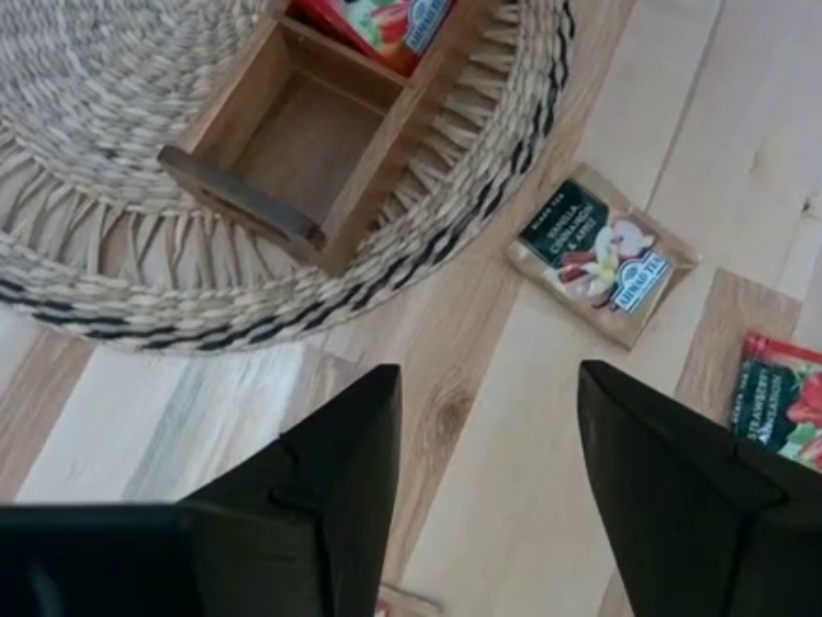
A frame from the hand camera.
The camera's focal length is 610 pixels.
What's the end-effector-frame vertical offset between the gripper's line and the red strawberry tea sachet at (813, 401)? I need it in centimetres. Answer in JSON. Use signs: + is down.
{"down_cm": 9.4}
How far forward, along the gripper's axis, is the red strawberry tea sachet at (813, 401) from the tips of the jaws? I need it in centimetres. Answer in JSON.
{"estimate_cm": 15.5}
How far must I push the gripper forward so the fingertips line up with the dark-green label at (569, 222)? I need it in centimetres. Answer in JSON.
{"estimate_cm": 19.5}
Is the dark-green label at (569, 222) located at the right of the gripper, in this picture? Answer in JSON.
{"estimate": true}
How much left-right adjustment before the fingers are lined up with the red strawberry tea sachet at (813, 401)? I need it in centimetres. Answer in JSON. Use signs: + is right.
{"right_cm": 16.9}
